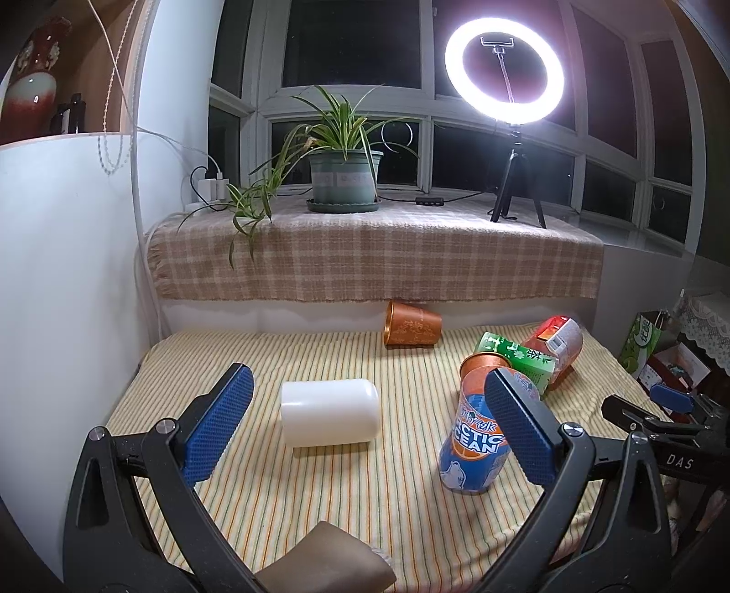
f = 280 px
the brown patterned paper cup near (409, 326) width, estimated	2.4 inches.
farther item, the brown patterned paper cup near (409, 326) vs the striped cloth near (267, 493)	The brown patterned paper cup.
sensor-to-white cup near (320, 413) distance	9.6 inches.
